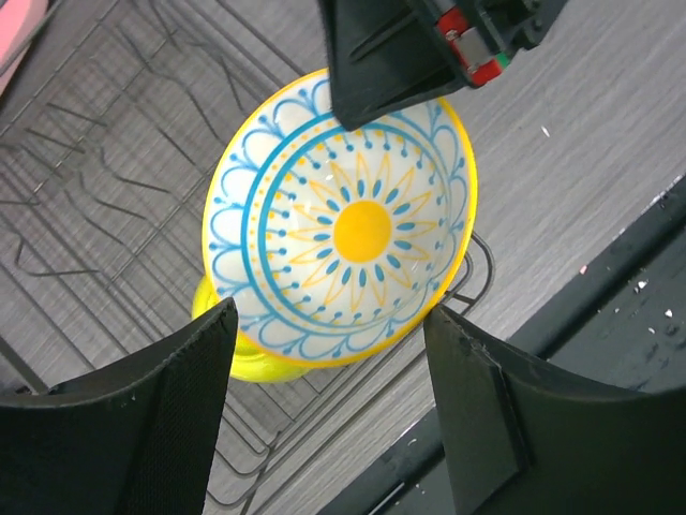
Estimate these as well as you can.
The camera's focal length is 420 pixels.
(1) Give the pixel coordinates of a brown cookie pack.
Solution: I can't answer that: there isn't a brown cookie pack in the photo.
(2) Find the real distance, not the image one, between the surface at (x=226, y=214) and the patterned bowl at (x=359, y=230). Give it in inches.
Solution: Close to 2.5 inches.
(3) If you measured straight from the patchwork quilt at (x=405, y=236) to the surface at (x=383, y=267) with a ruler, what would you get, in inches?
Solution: I'd need a view that shows the patchwork quilt, and this one doesn't.
